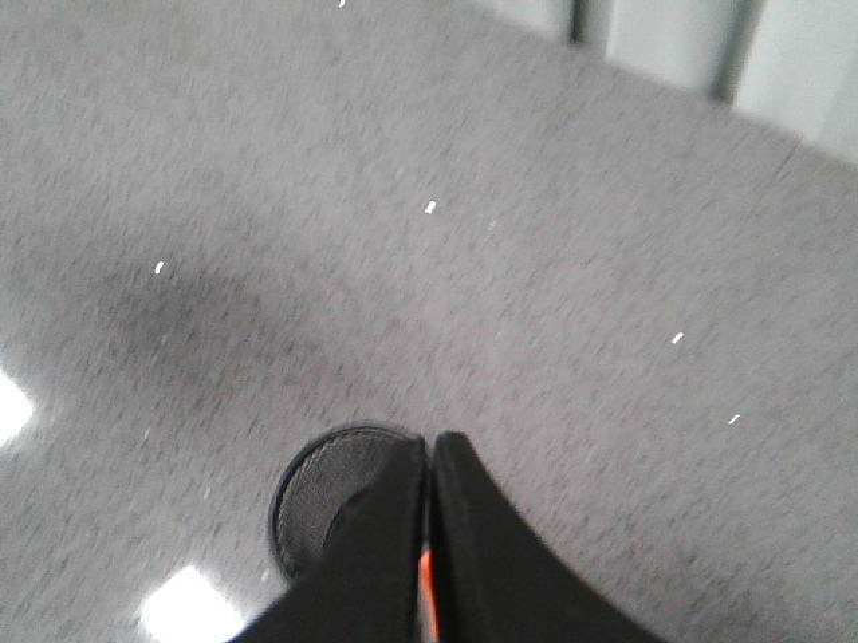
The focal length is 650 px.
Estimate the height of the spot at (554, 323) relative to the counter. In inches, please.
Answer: 0.0
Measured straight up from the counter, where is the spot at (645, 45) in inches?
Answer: 0.7
